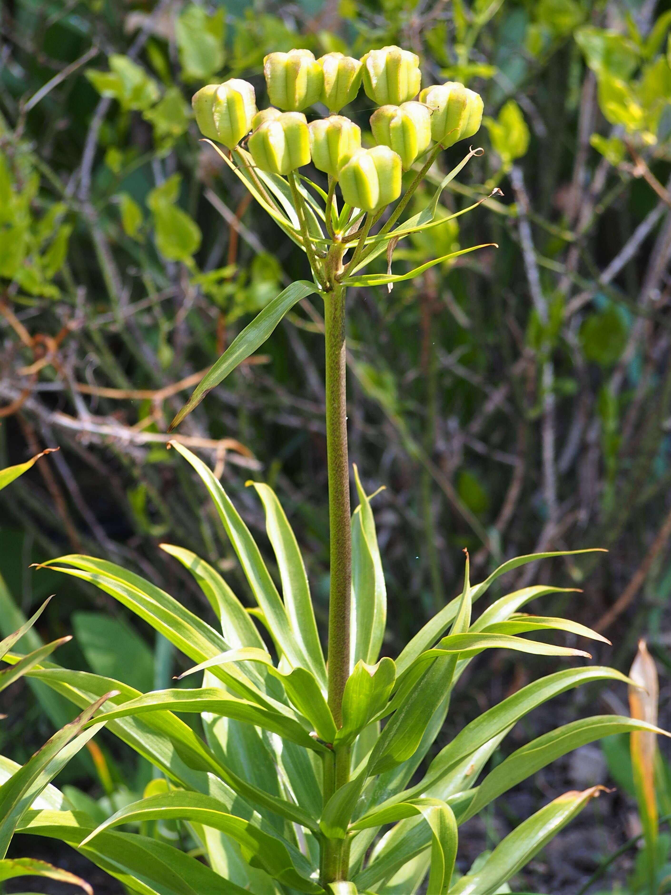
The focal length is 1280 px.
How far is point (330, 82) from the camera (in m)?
0.639
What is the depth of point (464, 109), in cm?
64.2
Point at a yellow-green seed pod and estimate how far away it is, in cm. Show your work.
Location: (225, 111)
Endpoints: (214, 139), (238, 78)
Size in pixels = √((238 - 214)² + (139 - 78)²) = 66 px
True size ≈ 3.2 cm
Distance from the camera = focal length · true size / size in pixels = 1280 · 3.2 / 66 = 62.1 cm
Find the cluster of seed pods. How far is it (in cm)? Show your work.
Location: (340, 132)
Endpoints: (195, 114), (480, 122)
Size in pixels = √((480 - 195)² + (122 - 114)²) = 285 px
True size ≈ 14.0 cm
Distance from the camera = focal length · true size / size in pixels = 1280 · 14.0 / 285 = 62.9 cm
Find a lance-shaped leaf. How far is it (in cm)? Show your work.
Location: (169, 745)
Endpoints: (37, 670), (309, 826)
Size in pixels = √((309 - 37)² + (826 - 670)²) = 314 px
True size ≈ 18.3 cm
Distance from the camera = focal length · true size / size in pixels = 1280 · 18.3 / 314 = 74.6 cm
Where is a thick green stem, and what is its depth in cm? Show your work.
Location: (338, 568)
Endpoints: (334, 882), (338, 286)
Size in pixels = √((338 - 334)² + (882 - 286)²) = 596 px
True size ≈ 31.3 cm
Distance from the camera = focal length · true size / size in pixels = 1280 · 31.3 / 596 = 67.2 cm
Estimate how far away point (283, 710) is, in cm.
73.3
